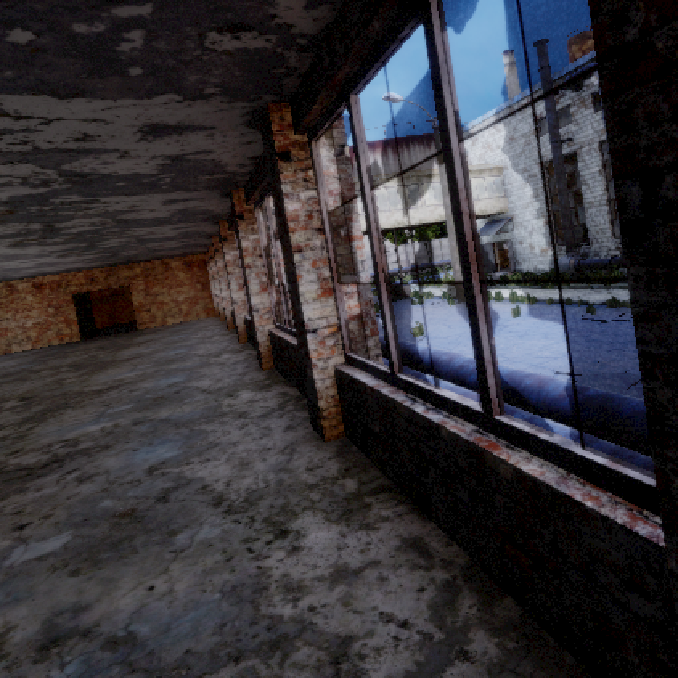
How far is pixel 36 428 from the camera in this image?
26.9ft

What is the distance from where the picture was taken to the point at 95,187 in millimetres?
7270

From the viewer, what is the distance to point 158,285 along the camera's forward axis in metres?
26.4

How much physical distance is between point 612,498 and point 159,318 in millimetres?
26674

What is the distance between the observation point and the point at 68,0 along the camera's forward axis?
8.63ft

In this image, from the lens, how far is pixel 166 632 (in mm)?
2848

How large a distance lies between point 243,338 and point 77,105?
976cm

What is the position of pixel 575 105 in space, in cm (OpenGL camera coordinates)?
(1278, 1261, -2509)

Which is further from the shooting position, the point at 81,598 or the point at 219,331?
the point at 219,331

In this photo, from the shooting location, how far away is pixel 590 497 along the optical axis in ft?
5.91

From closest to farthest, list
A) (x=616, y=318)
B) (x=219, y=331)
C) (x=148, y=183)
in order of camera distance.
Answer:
(x=148, y=183) → (x=616, y=318) → (x=219, y=331)

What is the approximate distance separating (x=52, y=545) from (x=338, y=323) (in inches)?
106

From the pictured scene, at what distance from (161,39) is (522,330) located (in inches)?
536

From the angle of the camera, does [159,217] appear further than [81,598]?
Yes

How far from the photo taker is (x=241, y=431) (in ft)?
19.6

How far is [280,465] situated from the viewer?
4.75m

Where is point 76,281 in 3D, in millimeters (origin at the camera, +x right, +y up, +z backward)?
(-12060, 2866, -25490)

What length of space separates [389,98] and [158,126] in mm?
20246

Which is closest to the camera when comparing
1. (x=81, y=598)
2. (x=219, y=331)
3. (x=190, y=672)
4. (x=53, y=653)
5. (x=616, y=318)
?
(x=190, y=672)

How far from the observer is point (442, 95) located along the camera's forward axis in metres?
2.27

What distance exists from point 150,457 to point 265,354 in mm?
3813

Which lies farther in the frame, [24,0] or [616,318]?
[616,318]

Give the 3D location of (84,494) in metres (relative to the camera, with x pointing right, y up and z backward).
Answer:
(-2.20, -1.32, -5.05)
